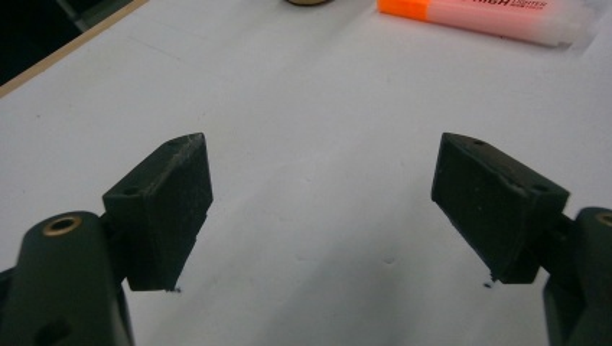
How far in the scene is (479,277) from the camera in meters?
0.111

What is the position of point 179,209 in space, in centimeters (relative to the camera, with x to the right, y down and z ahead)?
(-3.4, 1.0, 8.5)

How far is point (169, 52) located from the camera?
270 millimetres

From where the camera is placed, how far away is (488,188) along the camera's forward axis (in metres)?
0.079

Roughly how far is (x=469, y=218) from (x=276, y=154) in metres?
0.105

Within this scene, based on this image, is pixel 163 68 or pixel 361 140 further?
pixel 163 68

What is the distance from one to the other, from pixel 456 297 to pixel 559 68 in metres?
0.131

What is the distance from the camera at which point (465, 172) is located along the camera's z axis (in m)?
0.088

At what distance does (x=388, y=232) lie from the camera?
0.422 feet

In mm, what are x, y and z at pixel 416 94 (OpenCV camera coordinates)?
(61, -43, 170)

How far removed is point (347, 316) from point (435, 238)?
0.150 feet

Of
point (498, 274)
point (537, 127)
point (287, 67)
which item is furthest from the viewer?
point (287, 67)

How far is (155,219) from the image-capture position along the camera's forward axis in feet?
0.237

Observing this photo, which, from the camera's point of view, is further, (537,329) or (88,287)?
(537,329)

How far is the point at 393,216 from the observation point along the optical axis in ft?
0.435

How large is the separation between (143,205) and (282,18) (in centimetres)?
23.2

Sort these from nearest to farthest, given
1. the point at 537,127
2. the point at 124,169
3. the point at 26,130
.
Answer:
the point at 537,127 < the point at 124,169 < the point at 26,130

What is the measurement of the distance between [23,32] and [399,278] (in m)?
1.664

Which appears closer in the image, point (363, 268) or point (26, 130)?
point (363, 268)

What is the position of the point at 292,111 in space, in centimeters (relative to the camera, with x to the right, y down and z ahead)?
(-0.8, -3.7, 18.6)

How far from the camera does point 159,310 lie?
0.133 metres

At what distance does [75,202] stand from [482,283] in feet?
0.707

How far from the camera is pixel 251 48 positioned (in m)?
0.240
